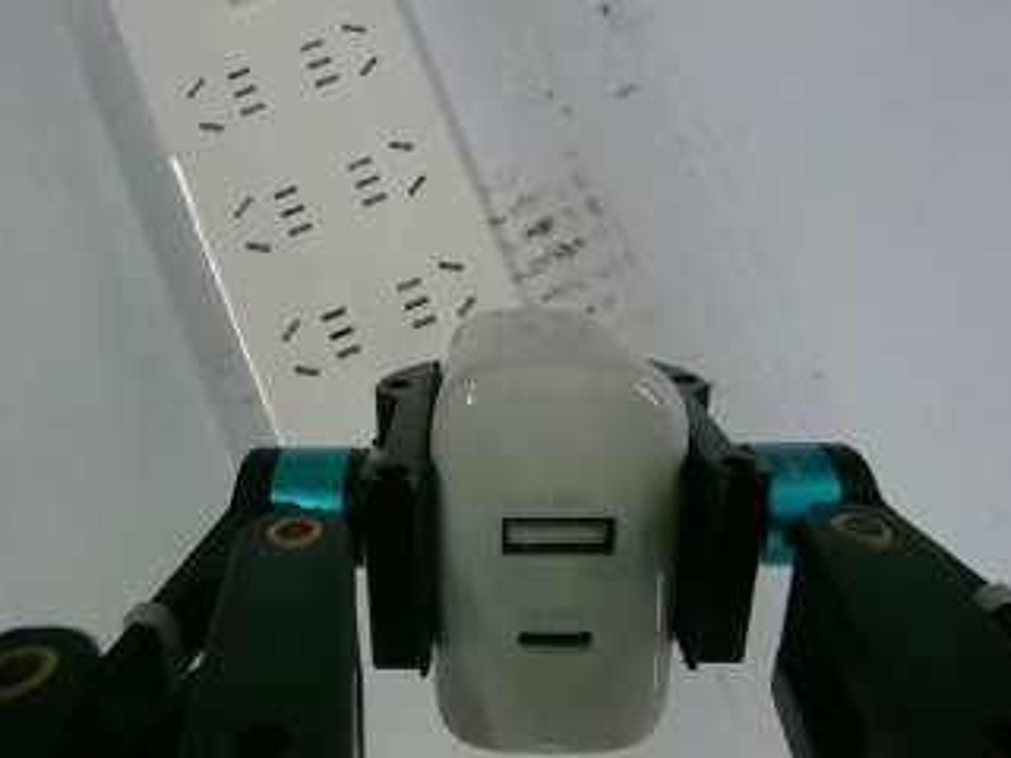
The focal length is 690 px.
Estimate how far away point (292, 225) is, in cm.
21.5
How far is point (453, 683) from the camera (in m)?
0.087
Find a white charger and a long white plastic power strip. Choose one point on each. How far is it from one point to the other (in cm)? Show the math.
White charger: at (560, 424), depth ~ 7.9 cm
Long white plastic power strip: at (295, 112), depth ~ 21.6 cm
Difference in the image plane ~ 11.0 cm
Depth difference = 21.6 - 7.9 = 13.7 cm
Straight-line distance = sqrt(difference in the image plane**2 + depth difference**2) = sqrt(11.0**2 + 13.7**2) = 17.6 cm
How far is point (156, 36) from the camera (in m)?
0.216
